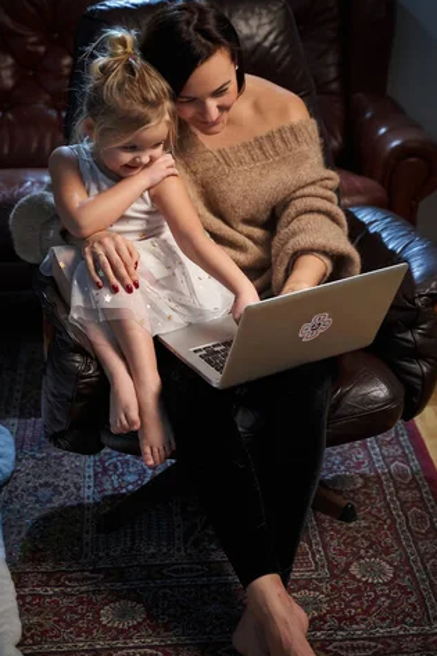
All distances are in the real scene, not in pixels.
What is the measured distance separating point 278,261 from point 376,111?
1.28 m

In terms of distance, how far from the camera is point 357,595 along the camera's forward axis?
191cm

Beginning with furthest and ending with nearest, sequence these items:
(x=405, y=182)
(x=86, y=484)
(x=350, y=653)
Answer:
(x=405, y=182), (x=86, y=484), (x=350, y=653)

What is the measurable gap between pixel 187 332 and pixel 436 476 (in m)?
0.80

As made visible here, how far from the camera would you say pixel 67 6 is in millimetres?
3128

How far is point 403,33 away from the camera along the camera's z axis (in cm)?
330

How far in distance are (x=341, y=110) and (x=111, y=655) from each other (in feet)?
6.74

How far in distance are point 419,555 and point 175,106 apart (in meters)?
1.07

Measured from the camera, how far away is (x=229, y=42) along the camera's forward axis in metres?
1.87

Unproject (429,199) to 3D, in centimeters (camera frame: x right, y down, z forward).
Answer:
(77, -47, 343)

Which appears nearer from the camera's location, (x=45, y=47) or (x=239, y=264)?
(x=239, y=264)

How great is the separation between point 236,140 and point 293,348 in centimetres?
58

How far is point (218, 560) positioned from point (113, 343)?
551mm

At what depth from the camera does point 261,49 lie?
2.41m

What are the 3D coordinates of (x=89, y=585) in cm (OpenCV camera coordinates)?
(-27, 53, 195)

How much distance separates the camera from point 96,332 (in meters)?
1.81

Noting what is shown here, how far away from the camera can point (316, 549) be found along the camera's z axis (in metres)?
2.05

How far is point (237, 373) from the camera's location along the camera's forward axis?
66.2 inches

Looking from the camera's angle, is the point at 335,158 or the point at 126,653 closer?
the point at 126,653

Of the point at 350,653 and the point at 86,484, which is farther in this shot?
the point at 86,484

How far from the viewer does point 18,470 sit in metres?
2.30

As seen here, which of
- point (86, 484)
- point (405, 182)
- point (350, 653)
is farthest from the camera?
point (405, 182)

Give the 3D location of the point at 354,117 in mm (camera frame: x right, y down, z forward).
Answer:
(456, -708, 3165)
